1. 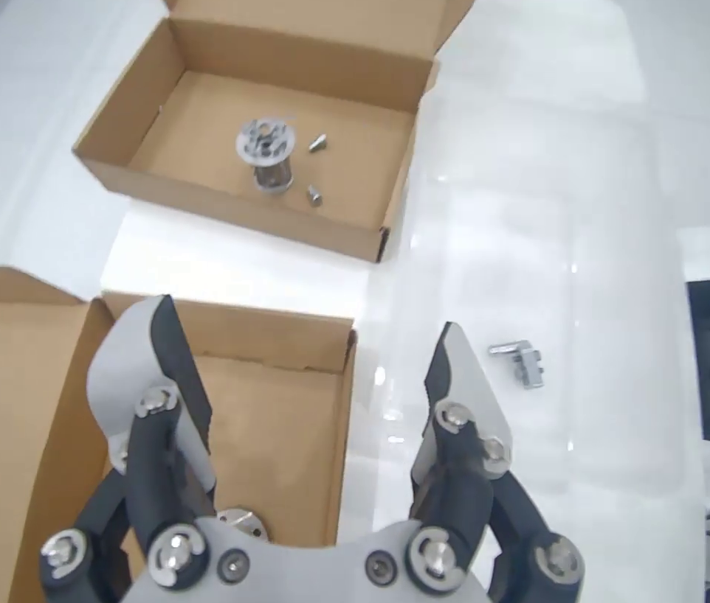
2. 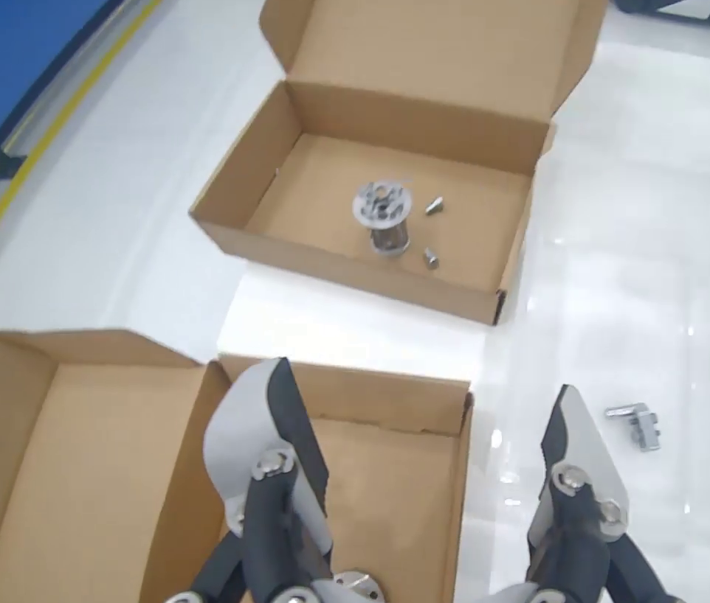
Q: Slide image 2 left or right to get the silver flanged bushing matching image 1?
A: Left
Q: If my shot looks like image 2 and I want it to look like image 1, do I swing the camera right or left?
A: Right
